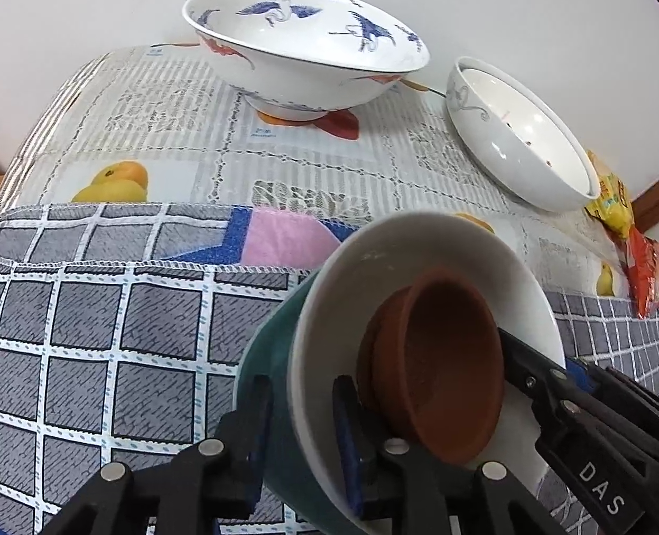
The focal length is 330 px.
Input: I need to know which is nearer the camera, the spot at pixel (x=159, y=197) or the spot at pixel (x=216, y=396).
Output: The spot at pixel (x=216, y=396).
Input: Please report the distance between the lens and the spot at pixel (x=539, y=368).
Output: 0.108 m.
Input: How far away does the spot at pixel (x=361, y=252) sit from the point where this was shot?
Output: 0.110 m.
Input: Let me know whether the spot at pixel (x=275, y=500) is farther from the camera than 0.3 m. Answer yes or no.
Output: No.
